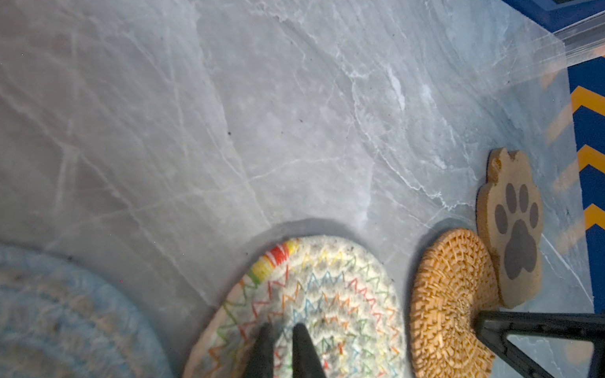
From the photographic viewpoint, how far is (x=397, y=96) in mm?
163

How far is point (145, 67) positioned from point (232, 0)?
45 millimetres

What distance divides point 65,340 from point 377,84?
164 mm

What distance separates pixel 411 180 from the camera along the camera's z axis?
0.17 metres

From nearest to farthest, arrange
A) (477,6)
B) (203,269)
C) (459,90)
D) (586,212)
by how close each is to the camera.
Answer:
(203,269), (459,90), (477,6), (586,212)

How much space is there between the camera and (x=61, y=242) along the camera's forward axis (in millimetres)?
69

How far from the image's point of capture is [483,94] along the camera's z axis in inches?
9.08

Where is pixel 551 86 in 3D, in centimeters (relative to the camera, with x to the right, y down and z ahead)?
(29.4, -11.4, 33.7)

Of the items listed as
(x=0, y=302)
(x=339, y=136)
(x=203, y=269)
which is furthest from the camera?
(x=339, y=136)

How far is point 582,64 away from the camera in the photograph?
424 mm

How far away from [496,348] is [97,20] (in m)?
0.25

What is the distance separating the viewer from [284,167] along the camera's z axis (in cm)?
11.4

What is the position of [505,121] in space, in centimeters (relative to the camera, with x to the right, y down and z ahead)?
(18.1, -5.7, 25.2)

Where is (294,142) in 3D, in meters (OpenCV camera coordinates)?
(-0.004, -0.019, 0.118)

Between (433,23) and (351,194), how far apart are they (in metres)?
0.14

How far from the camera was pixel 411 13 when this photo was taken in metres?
0.18

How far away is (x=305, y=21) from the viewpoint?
126 mm

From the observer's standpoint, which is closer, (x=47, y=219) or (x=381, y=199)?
(x=47, y=219)

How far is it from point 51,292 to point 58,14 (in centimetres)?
7.4

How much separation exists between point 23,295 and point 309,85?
0.390 feet

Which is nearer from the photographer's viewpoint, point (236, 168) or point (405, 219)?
point (236, 168)

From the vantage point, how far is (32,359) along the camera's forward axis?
6.0cm

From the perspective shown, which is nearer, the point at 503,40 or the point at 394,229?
the point at 394,229
